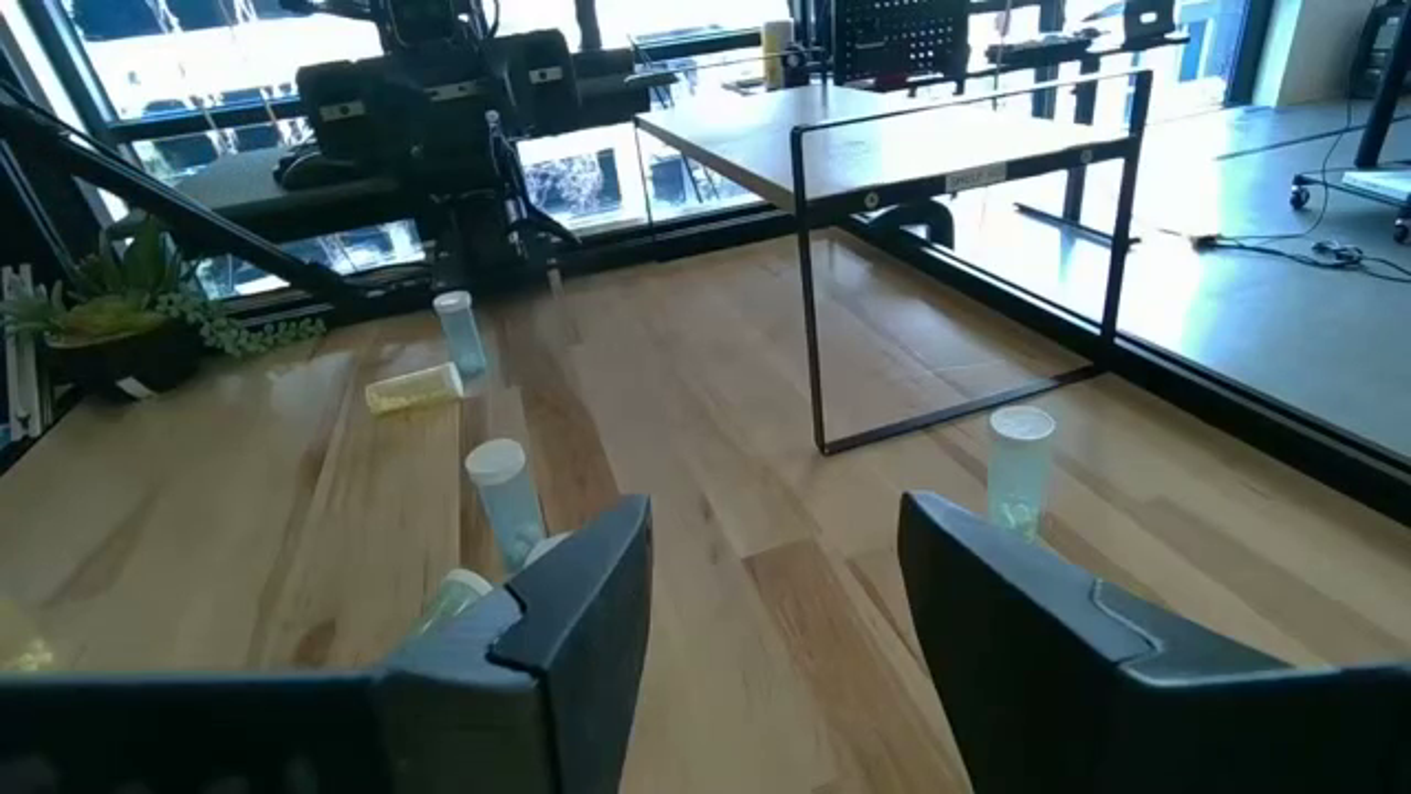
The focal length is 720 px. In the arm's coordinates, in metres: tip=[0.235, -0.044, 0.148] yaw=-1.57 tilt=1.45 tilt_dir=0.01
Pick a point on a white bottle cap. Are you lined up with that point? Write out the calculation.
White bottle cap: at (497, 459)
Spot straight below the gripper: below the image
Error right in the image ≈ -0.127 m
Error up in the image ≈ 0.192 m
Image right, in the arm's axes = (cos(yaw), sin(yaw)) = (cos(-1.57), sin(-1.57)) = (0.001, -1.000)
Image up, in the arm's axes = (-sin(yaw), cos(yaw)) = (1.000, 0.001)
Move = error right × image right + error up × image up = -0.127 × (0.001, -1.000) + 0.192 × (1.000, 0.001) = (0.192, 0.127) m
Goal = tip + move = (0.235, -0.044) + (0.192, 0.127) = (0.427, 0.083) m
Distance to move = √(0.192² + 0.127²) = 0.230 m
Lined up (within 0.02 m)? 0.230 ≥ 0.02, so no
